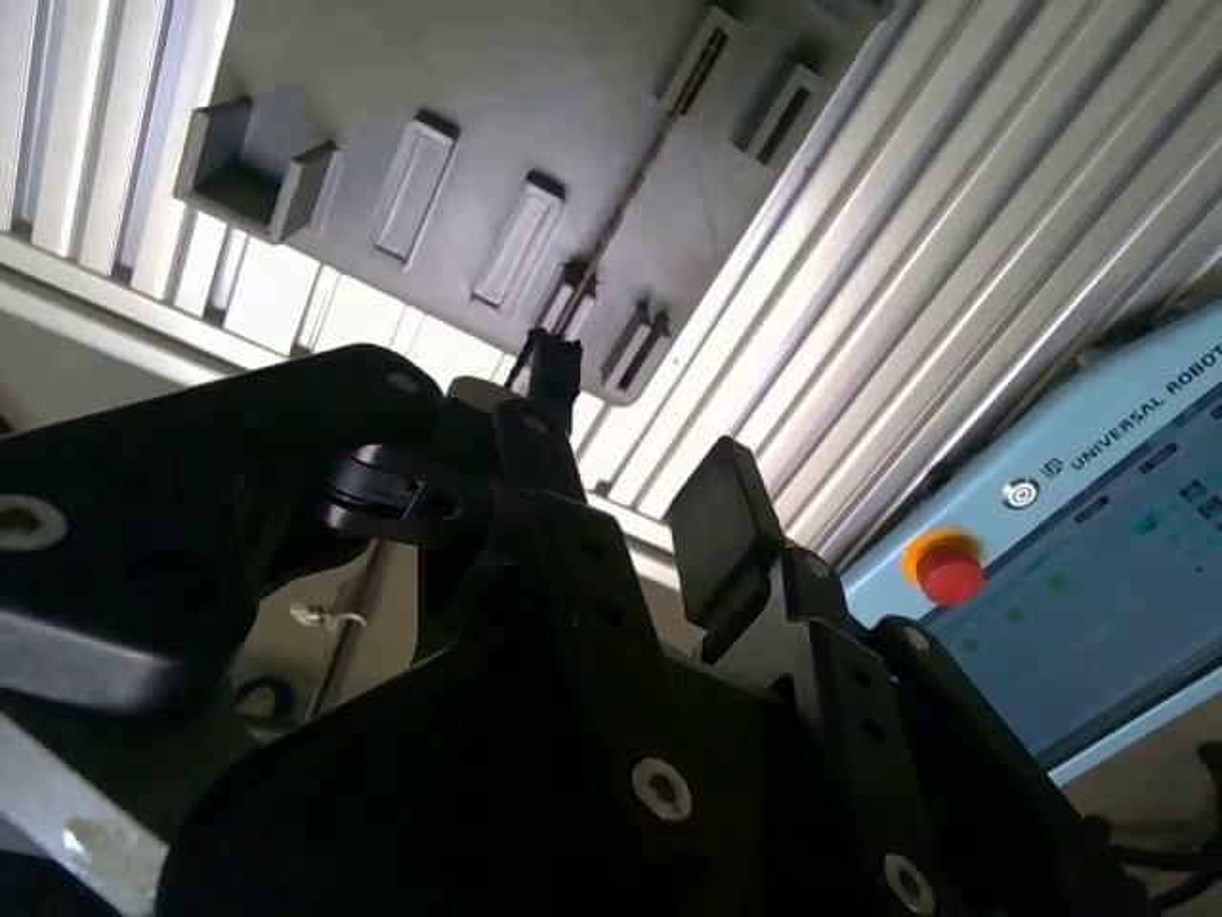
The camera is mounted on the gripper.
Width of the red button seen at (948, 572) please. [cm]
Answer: approximately 2.8 centimeters
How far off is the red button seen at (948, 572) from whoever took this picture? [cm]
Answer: approximately 35.4 centimeters
